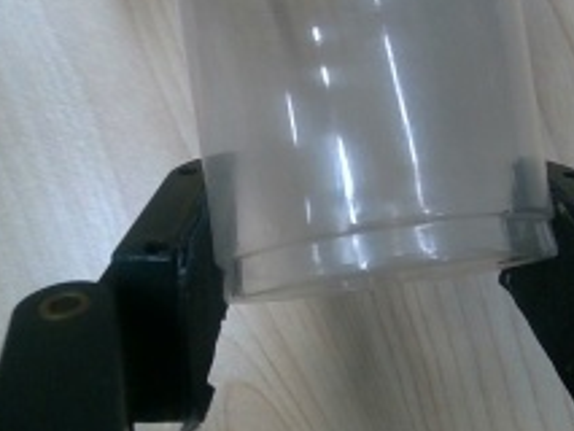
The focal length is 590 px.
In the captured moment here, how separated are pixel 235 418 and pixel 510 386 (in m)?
0.082

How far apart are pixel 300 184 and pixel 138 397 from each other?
34mm

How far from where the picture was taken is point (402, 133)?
0.240 feet

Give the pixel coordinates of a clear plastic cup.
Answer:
(357, 82)

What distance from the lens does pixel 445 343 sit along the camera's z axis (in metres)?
0.174

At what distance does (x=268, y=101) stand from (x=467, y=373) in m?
0.129

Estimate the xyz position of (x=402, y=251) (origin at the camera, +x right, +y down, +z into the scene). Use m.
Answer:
(0.015, 0.004, 0.073)

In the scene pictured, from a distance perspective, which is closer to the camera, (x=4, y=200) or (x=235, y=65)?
(x=235, y=65)

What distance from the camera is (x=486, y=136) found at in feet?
0.248

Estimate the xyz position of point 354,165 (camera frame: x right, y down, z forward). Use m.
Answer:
(0.009, -0.006, 0.074)

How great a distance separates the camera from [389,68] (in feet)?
0.240

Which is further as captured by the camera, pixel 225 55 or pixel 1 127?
pixel 1 127

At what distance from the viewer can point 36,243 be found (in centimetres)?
16.7

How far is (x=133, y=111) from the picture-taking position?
0.538 feet

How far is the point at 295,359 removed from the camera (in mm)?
173

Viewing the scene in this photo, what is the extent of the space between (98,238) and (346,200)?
112 mm

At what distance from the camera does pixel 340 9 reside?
0.240 feet
